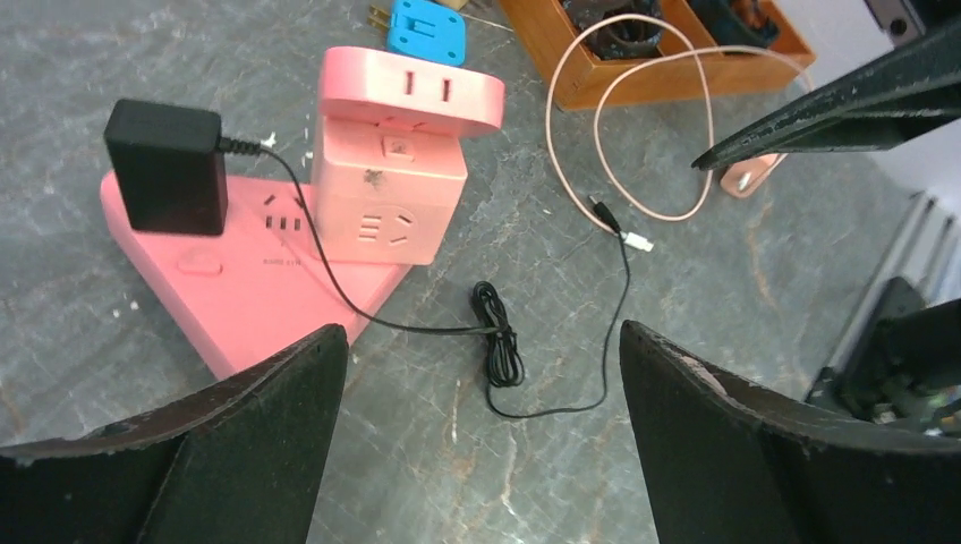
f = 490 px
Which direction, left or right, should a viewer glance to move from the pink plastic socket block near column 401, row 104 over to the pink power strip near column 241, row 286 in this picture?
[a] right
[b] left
[b] left

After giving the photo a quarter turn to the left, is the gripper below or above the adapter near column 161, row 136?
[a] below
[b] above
[b] above

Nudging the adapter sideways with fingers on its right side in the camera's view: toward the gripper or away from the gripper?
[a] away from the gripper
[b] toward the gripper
[a] away from the gripper

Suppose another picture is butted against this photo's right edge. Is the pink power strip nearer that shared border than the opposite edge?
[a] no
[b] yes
[a] no

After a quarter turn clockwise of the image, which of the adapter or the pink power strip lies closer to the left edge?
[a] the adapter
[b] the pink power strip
[b] the pink power strip

